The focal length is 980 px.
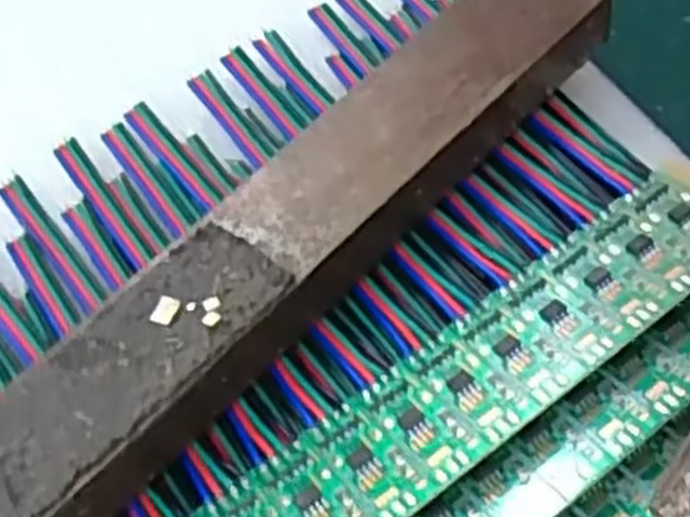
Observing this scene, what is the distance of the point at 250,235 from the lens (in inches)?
8.03

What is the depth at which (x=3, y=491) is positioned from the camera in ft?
0.590

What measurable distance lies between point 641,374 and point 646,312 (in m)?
0.012

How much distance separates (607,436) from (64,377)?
10.2 cm

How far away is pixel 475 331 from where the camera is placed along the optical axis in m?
0.199

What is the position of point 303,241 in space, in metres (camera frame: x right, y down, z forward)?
(-0.008, -0.003, 0.201)

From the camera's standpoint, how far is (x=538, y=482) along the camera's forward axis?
0.574 feet

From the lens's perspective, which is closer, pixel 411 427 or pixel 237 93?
pixel 411 427

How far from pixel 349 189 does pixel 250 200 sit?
21mm

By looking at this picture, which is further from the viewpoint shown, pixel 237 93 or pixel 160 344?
pixel 237 93

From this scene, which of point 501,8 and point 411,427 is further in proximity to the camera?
point 501,8

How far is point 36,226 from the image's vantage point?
0.234 metres

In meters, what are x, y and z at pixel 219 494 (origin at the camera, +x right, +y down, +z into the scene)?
(-0.024, 0.045, 0.191)

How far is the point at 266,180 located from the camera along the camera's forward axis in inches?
8.32

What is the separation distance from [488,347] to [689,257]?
1.76 inches

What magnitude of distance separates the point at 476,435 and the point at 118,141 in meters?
0.118

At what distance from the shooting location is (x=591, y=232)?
0.680 feet

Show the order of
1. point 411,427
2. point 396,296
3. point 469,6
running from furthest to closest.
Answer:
point 469,6 → point 396,296 → point 411,427

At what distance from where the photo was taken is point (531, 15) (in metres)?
0.228

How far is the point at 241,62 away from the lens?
9.83 inches

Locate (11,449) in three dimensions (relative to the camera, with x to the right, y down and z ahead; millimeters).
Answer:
(-60, 35, 184)

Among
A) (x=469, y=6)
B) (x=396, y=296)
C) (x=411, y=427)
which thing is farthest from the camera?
(x=469, y=6)

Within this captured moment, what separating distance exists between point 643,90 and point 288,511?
0.148 meters
